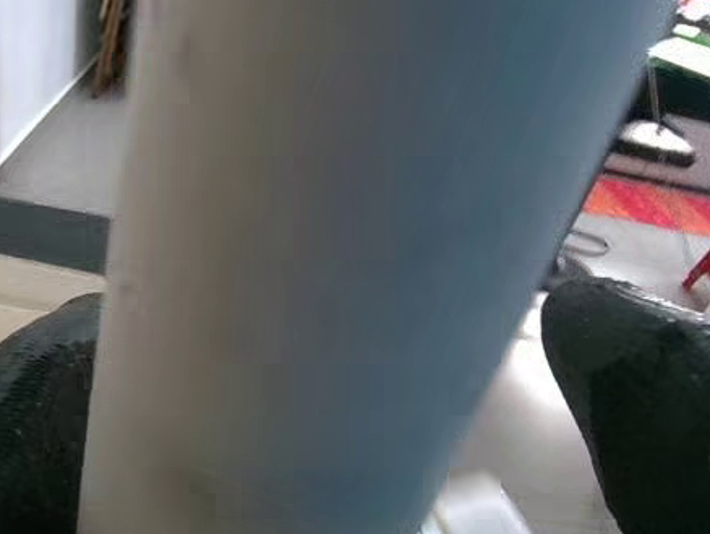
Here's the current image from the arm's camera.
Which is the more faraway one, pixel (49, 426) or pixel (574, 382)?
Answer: pixel (574, 382)
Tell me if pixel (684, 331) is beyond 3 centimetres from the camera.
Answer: yes
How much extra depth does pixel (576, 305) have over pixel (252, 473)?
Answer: about 3.9 centimetres
